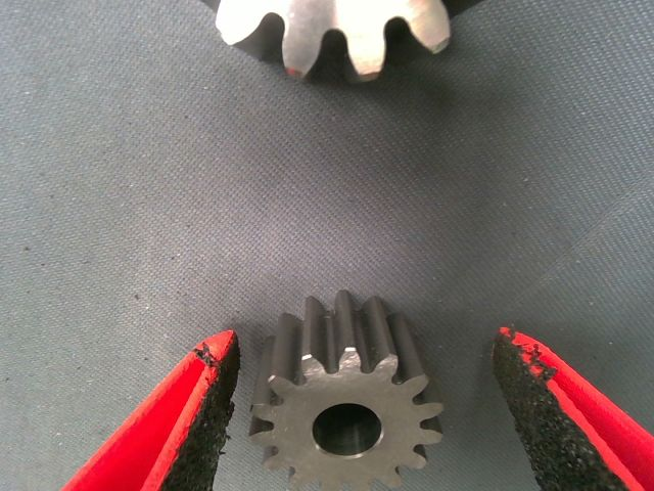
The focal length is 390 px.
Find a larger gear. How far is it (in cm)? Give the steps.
Position in the image: (369, 391)
Opposite edges: (256, 388), (437, 394)
Span in the image = √((437 − 256)² + (394 − 388)²) = 181 px
Real span ≈ 4.0 cm
Depth = focal length × real span / span in the image = 390 × 4.0 / 181 = 8.6 cm
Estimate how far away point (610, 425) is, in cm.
6.3
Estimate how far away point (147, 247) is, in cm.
9.6
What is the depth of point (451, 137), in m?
0.088
